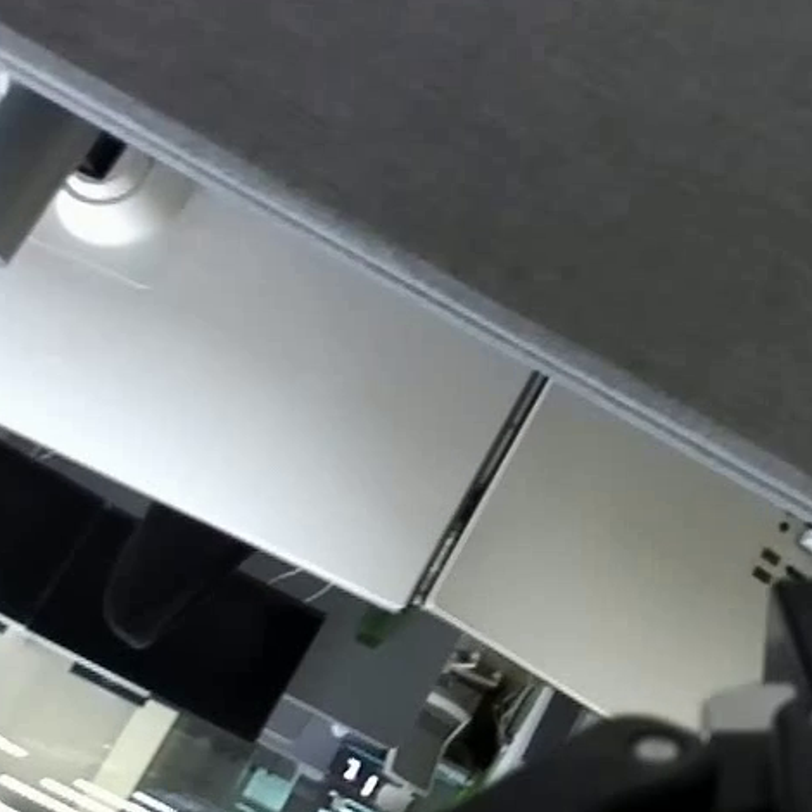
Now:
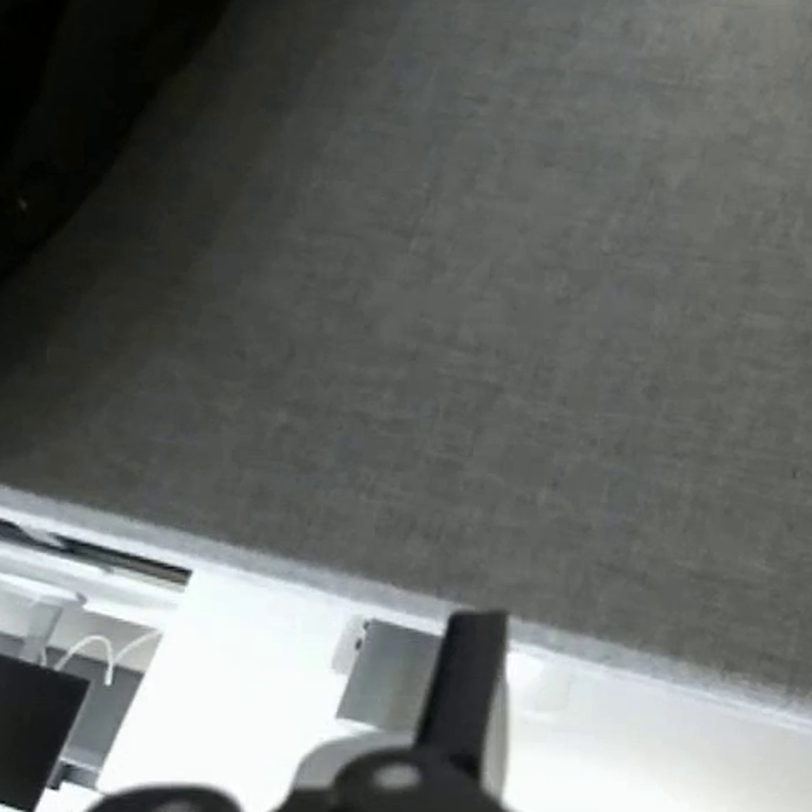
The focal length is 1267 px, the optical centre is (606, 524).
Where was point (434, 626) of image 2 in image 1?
[35, 77]
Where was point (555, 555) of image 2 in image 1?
[164, 46]
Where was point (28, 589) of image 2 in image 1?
out of view
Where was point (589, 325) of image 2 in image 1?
out of view
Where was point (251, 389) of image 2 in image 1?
out of view
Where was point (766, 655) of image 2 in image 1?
[327, 182]
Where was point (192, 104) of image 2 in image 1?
out of view
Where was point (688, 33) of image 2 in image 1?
out of view
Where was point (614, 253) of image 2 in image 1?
out of view
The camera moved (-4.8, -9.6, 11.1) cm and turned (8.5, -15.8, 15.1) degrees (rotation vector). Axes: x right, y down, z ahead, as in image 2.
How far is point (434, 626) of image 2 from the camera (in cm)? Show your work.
In image 1: (35, 77)
Lens distortion: small
Corrected for the turn = (35, 77) rotated by (-8.5, 15.8, -15.1) degrees = (365, 407)
Disparity in y = 407 - 626 = -219 px
Pixels from centre = 407 - 524 = -117 px
Depth = (focal length × move down - pixels from centre × move ahead) / disparity = (1267 × (-9.6) - (-117) × 11.1) / (-219) = (-12163.2 - (-1298.7)) / (-219) = -10864.5 / (-219) = 49.6 cm
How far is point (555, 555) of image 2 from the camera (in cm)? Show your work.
In image 1: (164, 46)
Lens distortion: small
Corrected for the turn = (164, 46) rotated by (-8.5, 15.8, -15.1) degrees = (462, 346)
Disparity in y = 346 - 555 = -209 px
Pixels from centre = 346 - 524 = -178 px
Depth = (focal length × move down - pixels from centre × move ahead) / disparity = (1267 × (-9.6) - (-178) × 11.1) / (-209) = (-12163.2 - (-1975.8)) / (-209) = -10187.4 / (-209) = 48.7 cm
